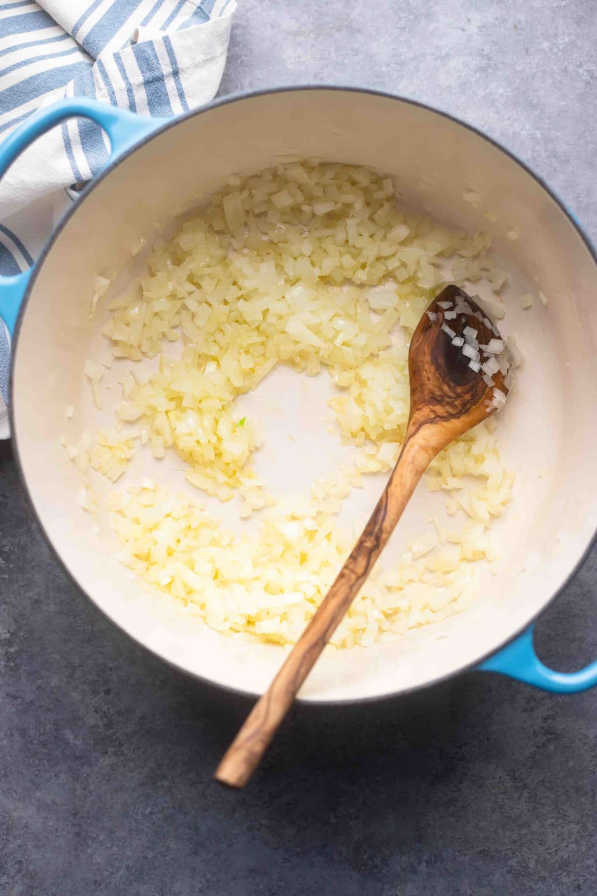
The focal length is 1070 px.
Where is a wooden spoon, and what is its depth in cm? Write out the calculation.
Position in the image: (424, 440)
Opposite edges: (237, 784), (480, 311)
Span in the image = sqrt((480 - 237)^2 + (784 - 311)^2) = 532 px
Real span ≈ 28.4 cm
Distance from the camera = focal length * real span / span in the image = 1070 * 28.4 / 532 = 57.1 cm
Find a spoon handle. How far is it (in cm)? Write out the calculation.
Position in the image: (326, 614)
Opposite edges: (229, 784), (431, 426)
Span in the image = sqrt((431 - 229)^2 + (784 - 426)^2) = 411 px
Real span ≈ 19.9 cm
Distance from the camera = focal length * real span / span in the image = 1070 * 19.9 / 411 = 51.8 cm
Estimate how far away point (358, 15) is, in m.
0.616
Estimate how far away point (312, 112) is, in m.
0.570
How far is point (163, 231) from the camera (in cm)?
62.6
